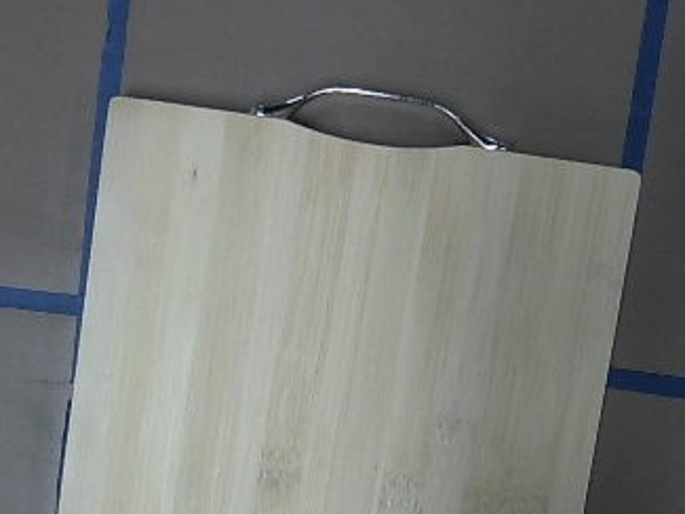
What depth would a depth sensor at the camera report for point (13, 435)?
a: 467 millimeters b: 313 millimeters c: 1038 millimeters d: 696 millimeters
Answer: a
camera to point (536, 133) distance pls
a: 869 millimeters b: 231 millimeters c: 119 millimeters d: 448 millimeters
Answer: d
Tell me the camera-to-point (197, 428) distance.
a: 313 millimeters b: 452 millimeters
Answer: b
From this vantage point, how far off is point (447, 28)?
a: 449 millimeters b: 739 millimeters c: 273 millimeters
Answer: a
